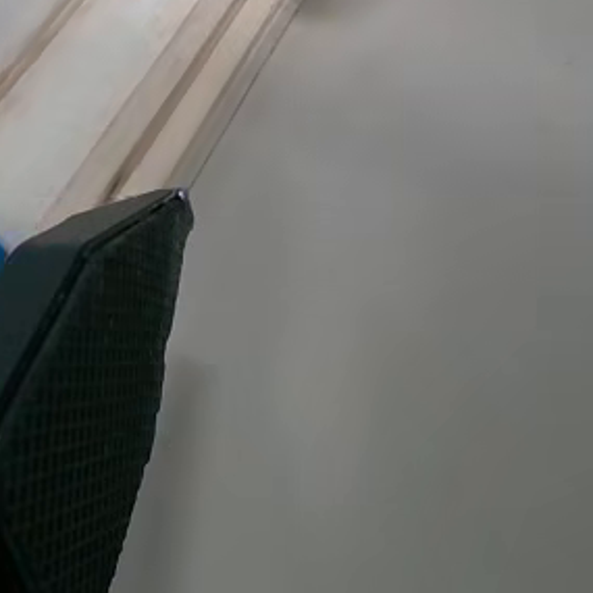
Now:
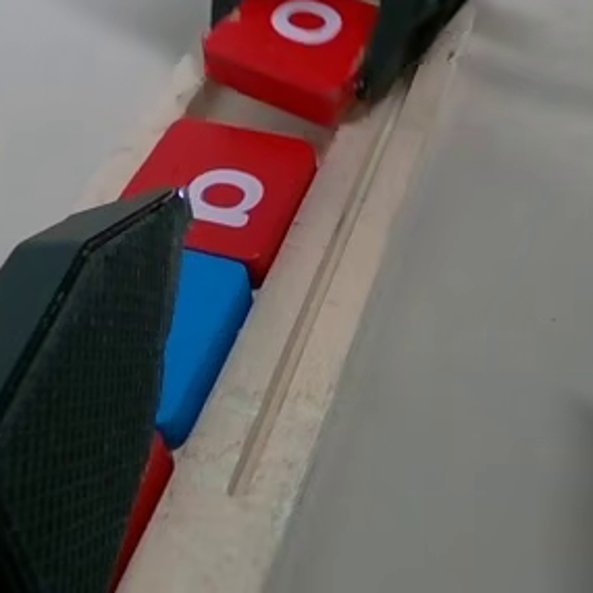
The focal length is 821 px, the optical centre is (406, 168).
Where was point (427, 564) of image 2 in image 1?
[233, 582]
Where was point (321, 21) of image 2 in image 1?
moved
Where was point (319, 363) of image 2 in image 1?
hidden
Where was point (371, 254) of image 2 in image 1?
hidden
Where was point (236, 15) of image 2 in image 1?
moved
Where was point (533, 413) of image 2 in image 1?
[340, 386]
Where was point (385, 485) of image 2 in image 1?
[185, 505]
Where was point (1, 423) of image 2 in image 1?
on the gripper
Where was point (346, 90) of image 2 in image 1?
moved
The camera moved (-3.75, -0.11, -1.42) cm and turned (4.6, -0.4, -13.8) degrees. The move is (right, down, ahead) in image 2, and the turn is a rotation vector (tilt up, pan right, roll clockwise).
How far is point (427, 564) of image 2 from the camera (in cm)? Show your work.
In image 1: (233, 582)
Lens distortion: too large to triangulate
Depth by eye ≈ 11.4 cm
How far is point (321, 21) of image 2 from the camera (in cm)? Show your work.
In image 1: it moved, so can't triangulate
Depth by eye ≈ 17.3 cm
